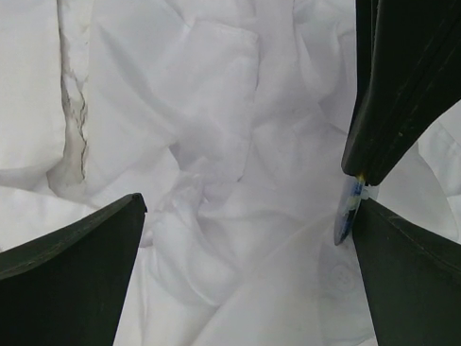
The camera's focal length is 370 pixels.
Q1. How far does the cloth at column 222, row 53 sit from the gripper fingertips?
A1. 197 millimeters

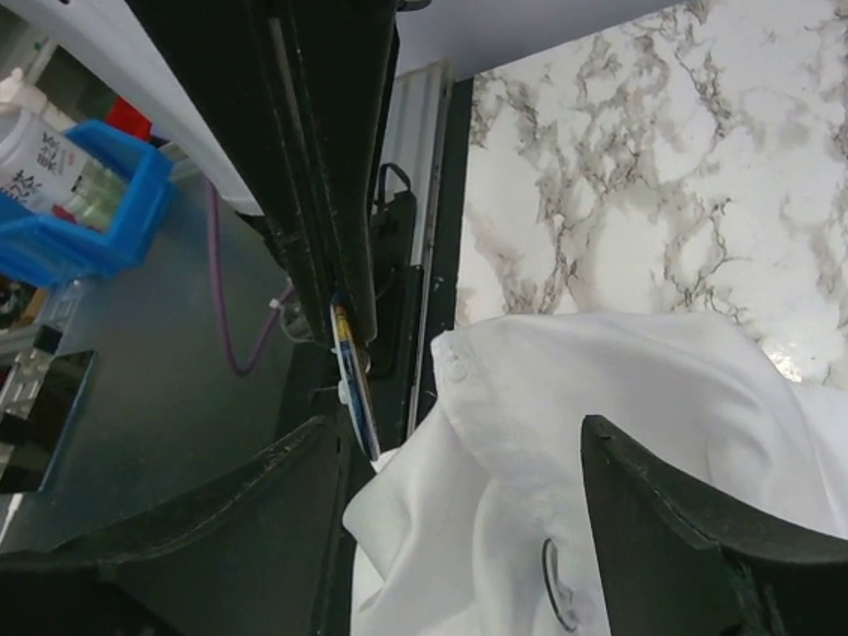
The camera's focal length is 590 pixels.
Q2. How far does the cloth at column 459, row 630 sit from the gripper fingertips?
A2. 210 millimeters

